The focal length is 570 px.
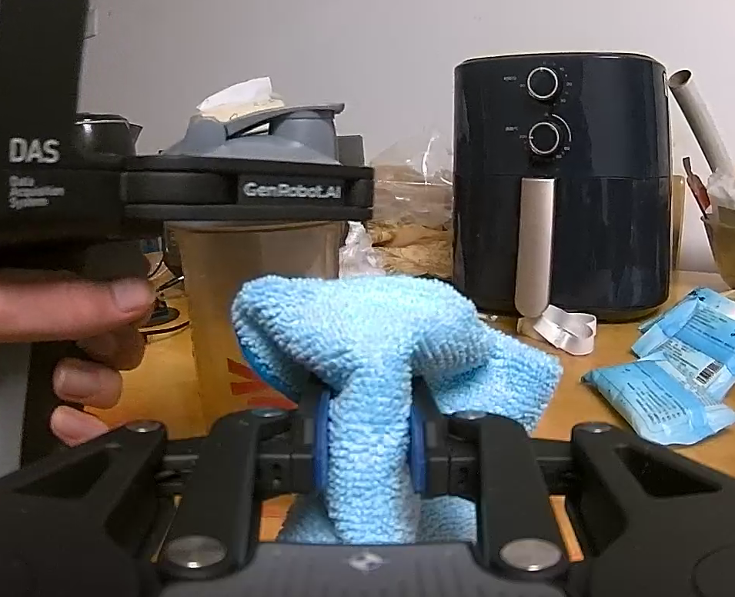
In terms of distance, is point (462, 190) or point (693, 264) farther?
point (693, 264)

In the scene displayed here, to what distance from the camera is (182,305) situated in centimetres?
69.4

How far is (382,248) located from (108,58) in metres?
1.227

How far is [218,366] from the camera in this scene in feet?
0.928

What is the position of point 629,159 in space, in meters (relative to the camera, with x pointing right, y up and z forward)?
(0.275, 0.140, 0.541)

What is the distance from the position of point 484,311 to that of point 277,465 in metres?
0.577

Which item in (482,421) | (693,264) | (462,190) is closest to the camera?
(482,421)

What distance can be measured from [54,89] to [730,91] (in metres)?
1.023

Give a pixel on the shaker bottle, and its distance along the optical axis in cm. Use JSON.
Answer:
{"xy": [250, 255], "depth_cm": 25.1}

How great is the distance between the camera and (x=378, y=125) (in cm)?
114.8

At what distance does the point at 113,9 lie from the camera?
1.468 m

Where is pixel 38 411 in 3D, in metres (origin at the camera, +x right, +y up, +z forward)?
(-0.111, -0.041, 0.169)

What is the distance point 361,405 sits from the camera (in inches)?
4.35

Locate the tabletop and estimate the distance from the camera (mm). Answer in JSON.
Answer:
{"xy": [567, 398], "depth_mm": 418}

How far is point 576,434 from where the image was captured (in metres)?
0.089

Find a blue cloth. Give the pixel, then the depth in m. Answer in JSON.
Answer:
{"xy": [366, 384], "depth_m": 0.111}

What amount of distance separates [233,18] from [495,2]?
2.168 feet

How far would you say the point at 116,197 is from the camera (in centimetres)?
15.7

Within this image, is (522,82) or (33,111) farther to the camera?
(522,82)

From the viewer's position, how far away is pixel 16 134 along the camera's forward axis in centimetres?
12.4
